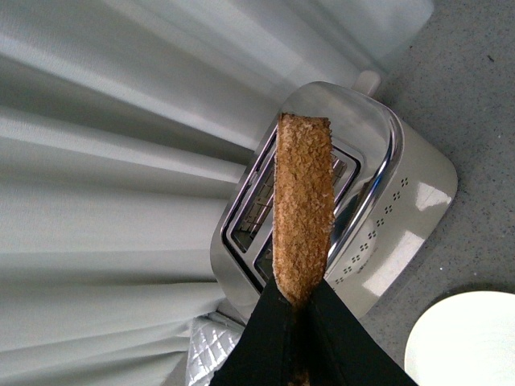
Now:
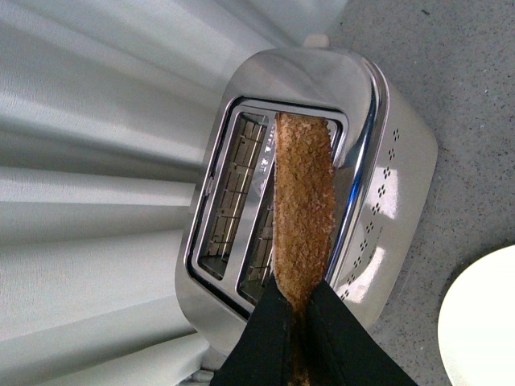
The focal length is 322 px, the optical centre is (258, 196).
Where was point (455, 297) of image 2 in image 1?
[430, 317]
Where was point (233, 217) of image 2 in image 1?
[266, 206]
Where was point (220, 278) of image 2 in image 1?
[244, 251]
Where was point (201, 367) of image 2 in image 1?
[217, 310]
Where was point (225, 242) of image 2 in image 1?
[255, 223]
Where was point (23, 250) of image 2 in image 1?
[110, 193]
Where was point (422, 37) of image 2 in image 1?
[479, 82]
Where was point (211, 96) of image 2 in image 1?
[275, 94]
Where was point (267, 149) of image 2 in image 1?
hidden
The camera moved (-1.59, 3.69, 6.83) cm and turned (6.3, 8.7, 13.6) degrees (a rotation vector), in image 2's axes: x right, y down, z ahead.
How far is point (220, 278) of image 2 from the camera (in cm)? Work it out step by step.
Same point in image 1: (244, 251)
Lens distortion: small
Without the rotation = (244, 251) rotated by (-6.3, -8.7, -13.6) degrees = (212, 297)
Parallax in y = 297 − 278 = 19 px
Pixels from centre = 297 − 196 = 101 px
Depth = (focal length × move down − pixels from centre × move ahead) / parallax = (322 × 3.69 − 101 × 6.83) / 19 = (1188.18 − 689.83) / 19 = 498.35 / 19 = 26.2 cm
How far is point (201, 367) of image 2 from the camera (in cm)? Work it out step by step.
Same point in image 1: (217, 310)
Lens distortion: small
Without the rotation = (217, 310) rotated by (-6.3, -8.7, -13.6) degrees = (198, 368)
Parallax in x = 198 − 201 = -3 px, too small to triangulate
Depth by eye ≈ 53.4 cm
